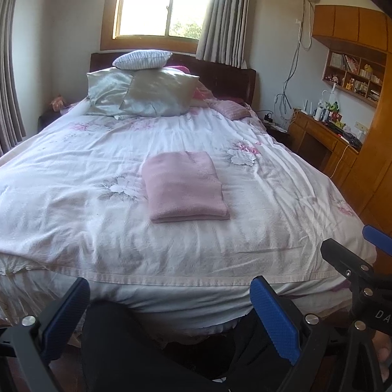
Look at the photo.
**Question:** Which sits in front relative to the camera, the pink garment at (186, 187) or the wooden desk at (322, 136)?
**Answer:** The pink garment

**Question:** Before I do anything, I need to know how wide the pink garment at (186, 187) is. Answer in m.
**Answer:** About 0.217m

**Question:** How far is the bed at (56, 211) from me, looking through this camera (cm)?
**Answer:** About 44.3cm

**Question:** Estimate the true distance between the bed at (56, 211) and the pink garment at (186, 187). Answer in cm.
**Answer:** About 34.6cm

